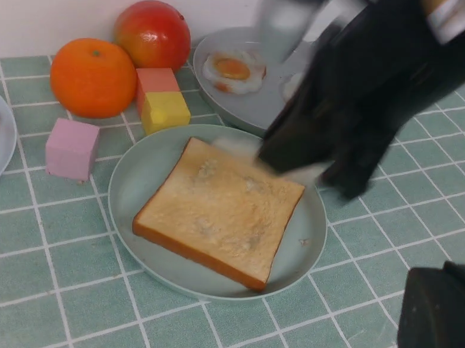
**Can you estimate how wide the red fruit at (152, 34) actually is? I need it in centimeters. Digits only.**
8

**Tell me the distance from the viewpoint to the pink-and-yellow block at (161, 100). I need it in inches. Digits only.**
19

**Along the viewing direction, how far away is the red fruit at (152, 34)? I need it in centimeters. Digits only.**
52

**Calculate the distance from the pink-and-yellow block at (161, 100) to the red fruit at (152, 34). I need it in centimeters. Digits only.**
7

